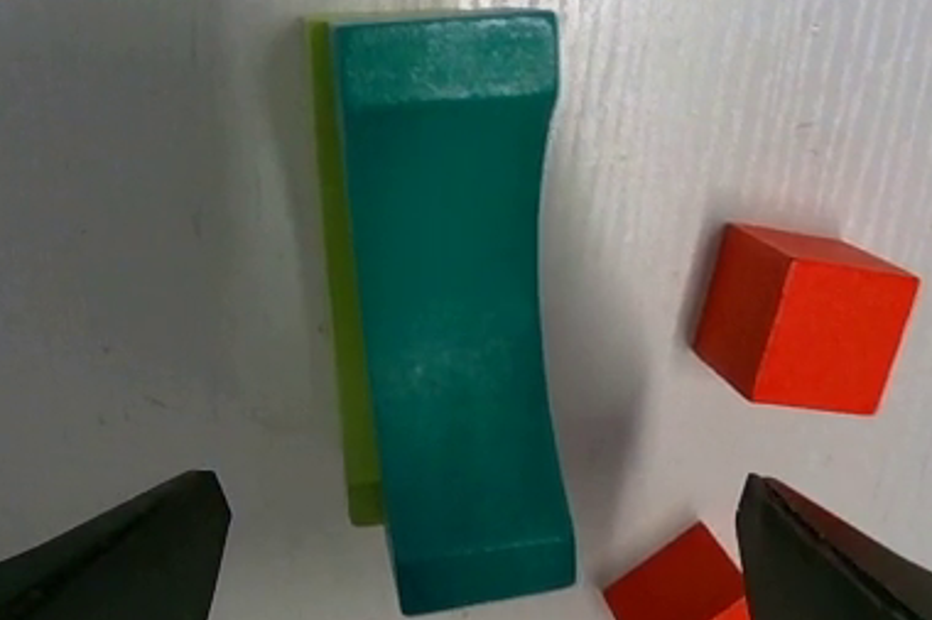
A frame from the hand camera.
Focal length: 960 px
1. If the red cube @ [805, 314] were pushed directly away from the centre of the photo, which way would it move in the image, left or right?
right
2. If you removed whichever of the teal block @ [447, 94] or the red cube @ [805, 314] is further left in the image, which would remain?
the red cube
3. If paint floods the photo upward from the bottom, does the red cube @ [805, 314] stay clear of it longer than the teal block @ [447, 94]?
no
